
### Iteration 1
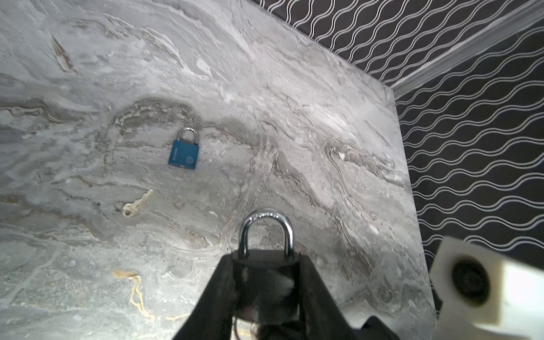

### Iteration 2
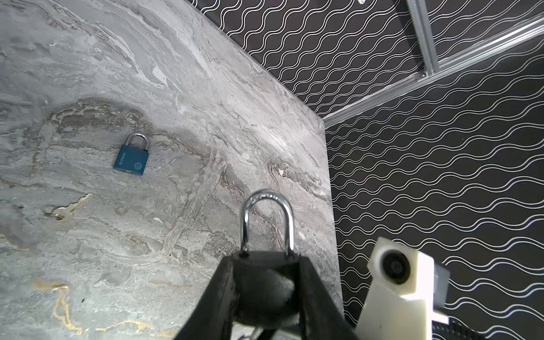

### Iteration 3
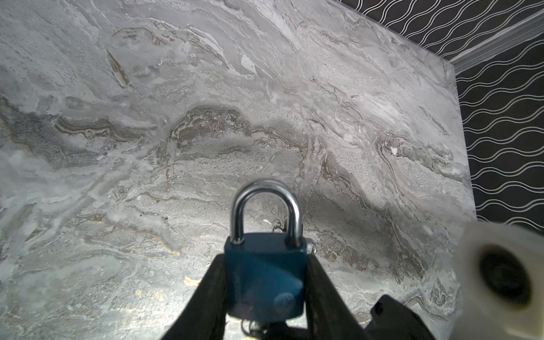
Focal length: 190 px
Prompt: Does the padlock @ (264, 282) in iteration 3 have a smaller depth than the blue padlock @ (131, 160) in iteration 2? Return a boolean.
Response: true

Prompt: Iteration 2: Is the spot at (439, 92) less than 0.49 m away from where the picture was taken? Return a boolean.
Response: false

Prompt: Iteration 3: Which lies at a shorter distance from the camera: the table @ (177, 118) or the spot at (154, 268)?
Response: the spot at (154, 268)

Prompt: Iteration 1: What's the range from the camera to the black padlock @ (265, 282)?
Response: ~0.075 m

